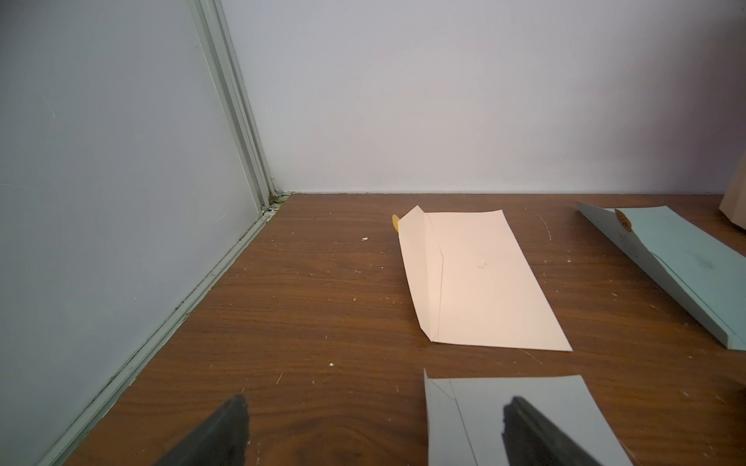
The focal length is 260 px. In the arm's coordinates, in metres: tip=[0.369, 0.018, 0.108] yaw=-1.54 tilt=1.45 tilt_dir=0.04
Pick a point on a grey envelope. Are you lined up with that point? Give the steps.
Grey envelope: pixel (476, 406)
Going straight down, the gripper lands: below the image
Error right in the image ≈ 0.067 m
Error up in the image ≈ 0.044 m
Image right, in the arm's axes = (cos(yaw), sin(yaw)) = (cos(-1.54), sin(-1.54)) = (0.031, -1.000)
Image up, in the arm's axes = (-sin(yaw), cos(yaw)) = (1.000, 0.031)
Move = error right × image right + error up × image up = 0.067 × (0.031, -1.000) + 0.044 × (1.000, 0.031) = (0.046, -0.066) m
New position = tip + move = (0.369, 0.018) + (0.046, -0.066) = (0.415, -0.048) m
Distance to move = √(0.046² + (-0.066)²) = 0.080 m
Lined up (within 0.02 m)? 0.080 ≥ 0.02, so no
